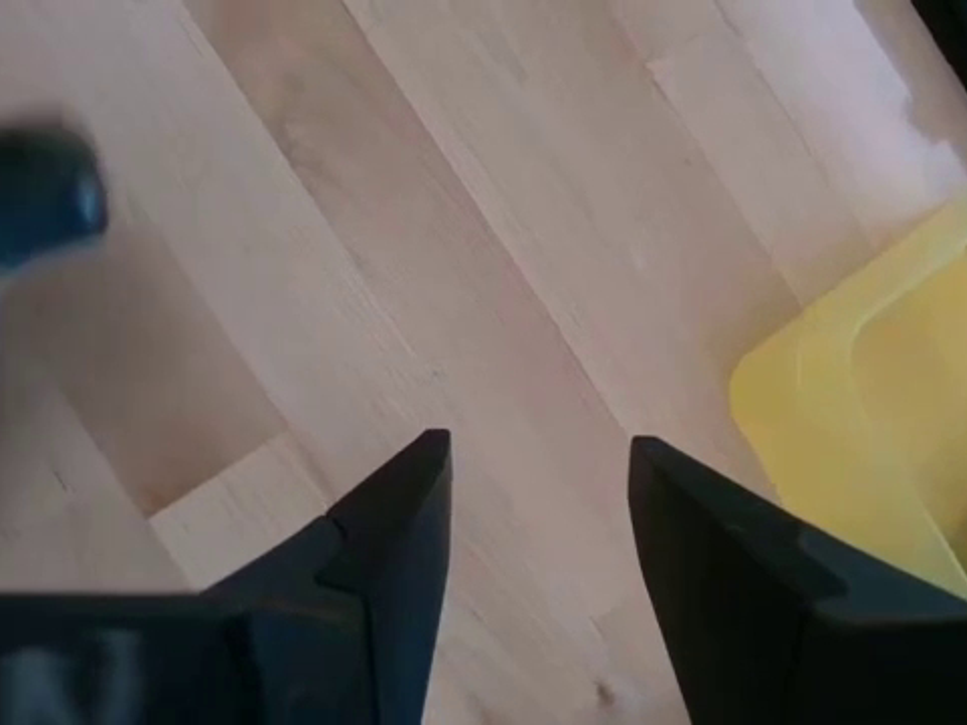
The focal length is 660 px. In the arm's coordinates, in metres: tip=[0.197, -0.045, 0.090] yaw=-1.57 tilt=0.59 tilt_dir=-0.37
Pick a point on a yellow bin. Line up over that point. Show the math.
Yellow bin: pixel (931, 395)
Spot straight below the gripper: (434, 474)
Gap right in the picture ≈ 0.206 m
Gap up in the picture ≈ 0.033 m
Picture right, in the arm's axes = (cos(yaw), sin(yaw)) = (cos(-1.57), sin(-1.57)) = (0.001, -1.000)
Picture up, in the arm's axes = (-sin(yaw), cos(yaw)) = (1.000, 0.001)
Move = gap right · picture right + gap up · picture up = 0.206 · (0.001, -1.000) + 0.033 · (1.000, 0.001) = (0.033, -0.206) m
New position = tip + move = (0.197, -0.045) + (0.033, -0.206) = (0.230, -0.251) m
Distance to move = √(0.033² + (-0.206)²) = 0.209 m
Lined up before the move (within 0.02 m)? 0.209 ≥ 0.02, so no
